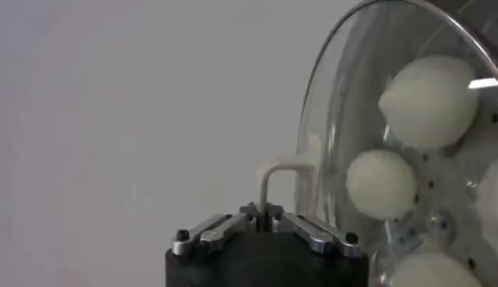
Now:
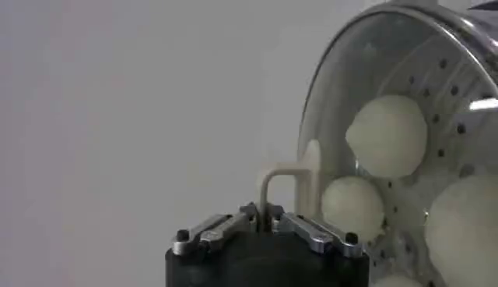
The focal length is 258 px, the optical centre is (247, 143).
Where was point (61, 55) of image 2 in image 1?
[75, 25]
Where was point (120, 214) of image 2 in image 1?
[136, 188]
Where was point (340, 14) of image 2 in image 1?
out of view
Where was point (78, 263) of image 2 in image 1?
[96, 235]
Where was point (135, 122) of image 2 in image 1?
[150, 95]
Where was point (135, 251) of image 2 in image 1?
[151, 225]
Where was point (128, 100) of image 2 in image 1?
[143, 72]
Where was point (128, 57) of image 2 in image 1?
[143, 27]
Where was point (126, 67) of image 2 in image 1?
[141, 37]
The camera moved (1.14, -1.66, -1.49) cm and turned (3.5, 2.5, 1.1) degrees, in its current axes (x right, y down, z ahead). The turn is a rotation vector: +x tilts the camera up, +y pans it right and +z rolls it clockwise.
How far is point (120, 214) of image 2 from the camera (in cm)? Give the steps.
Same point in image 1: (136, 188)
Lens distortion: small
Without the rotation = (136, 188) rotated by (-3.5, -2.5, -1.1) degrees = (122, 208)
Parallax in y = 208 - 214 = -6 px, too small to triangulate
Depth by eye ≈ 52.0 cm
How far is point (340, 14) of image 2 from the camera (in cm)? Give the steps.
Same point in image 1: out of view, so can't triangulate
Depth by eye ≈ 51.6 cm
